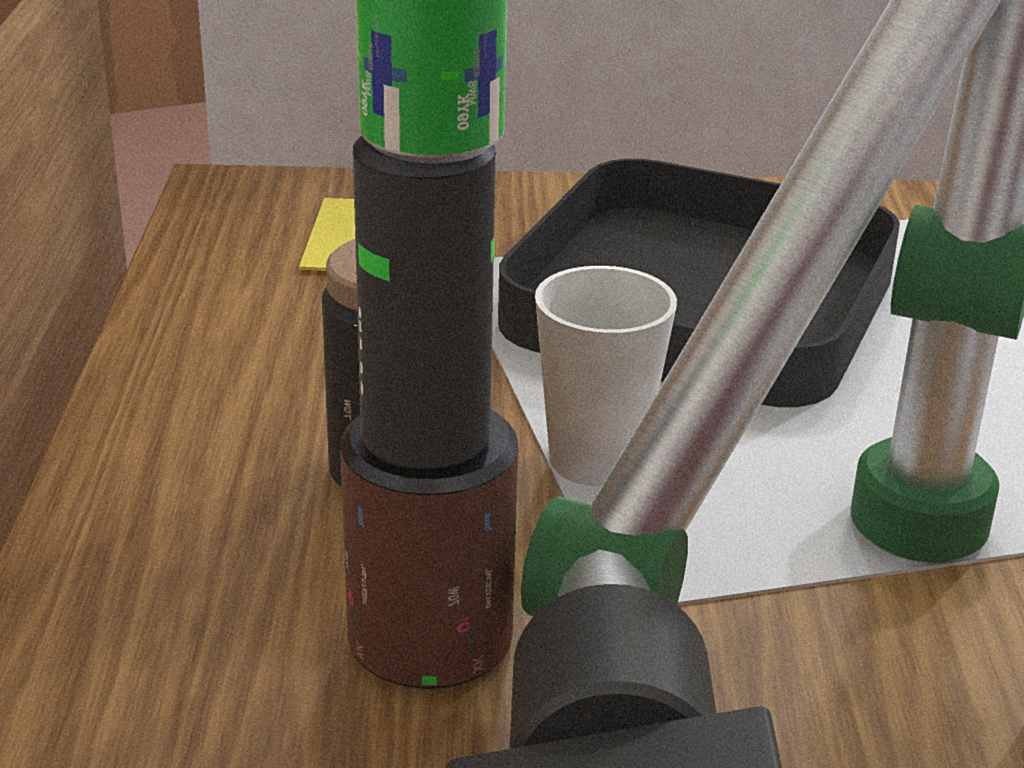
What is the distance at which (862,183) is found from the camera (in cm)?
66.6

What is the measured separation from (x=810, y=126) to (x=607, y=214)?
334 millimetres

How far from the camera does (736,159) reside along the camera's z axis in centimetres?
138.2

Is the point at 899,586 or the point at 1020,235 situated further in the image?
the point at 899,586

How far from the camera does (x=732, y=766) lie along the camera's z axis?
0.514 metres

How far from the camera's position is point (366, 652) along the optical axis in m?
0.701

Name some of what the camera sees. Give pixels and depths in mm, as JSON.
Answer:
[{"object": "cup", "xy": [599, 363], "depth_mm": 786}]

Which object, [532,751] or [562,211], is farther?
[562,211]

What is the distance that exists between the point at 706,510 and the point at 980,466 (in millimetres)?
136

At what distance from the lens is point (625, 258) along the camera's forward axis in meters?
1.051

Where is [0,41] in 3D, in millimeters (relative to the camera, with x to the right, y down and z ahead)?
(-301, -201, 952)

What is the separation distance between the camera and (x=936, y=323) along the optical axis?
2.410ft

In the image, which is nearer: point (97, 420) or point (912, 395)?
point (912, 395)

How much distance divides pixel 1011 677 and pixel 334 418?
340mm

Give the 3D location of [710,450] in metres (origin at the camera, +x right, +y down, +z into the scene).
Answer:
(0.082, 0.027, 0.667)

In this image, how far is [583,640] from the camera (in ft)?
1.873

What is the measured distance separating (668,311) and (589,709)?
29.2 centimetres

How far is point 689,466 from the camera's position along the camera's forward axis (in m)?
0.666
